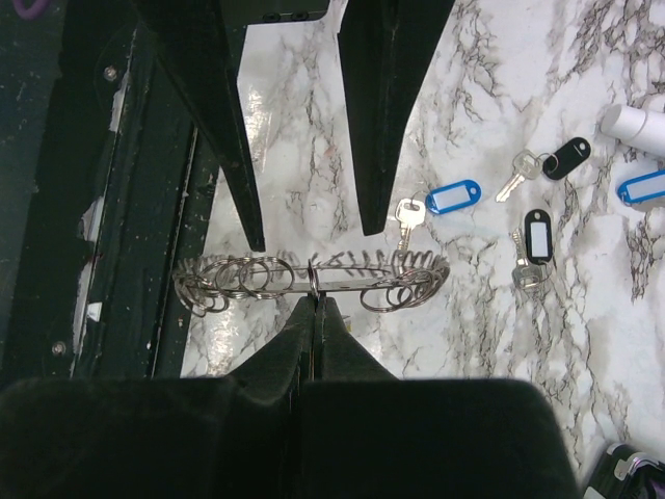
I'm wondering how far the spot at column 193, row 23 is from the spot at column 444, row 55. Measure in cm. Roughly is fine. Answer in a sentence.
In the real scene, the spot at column 444, row 55 and the spot at column 193, row 23 are separated by 32 centimetres, point to point.

Check which of the spot at column 207, row 119 and the spot at column 106, row 60 is farther from the camera. Answer in a sentence.
Comparing the spot at column 207, row 119 with the spot at column 106, row 60, the object at greater depth is the spot at column 106, row 60.

what depth is the spot at column 193, row 23 at
Measure in cm. Roughly is fine. Answer in a sentence.
The depth at the spot at column 193, row 23 is 9 centimetres.

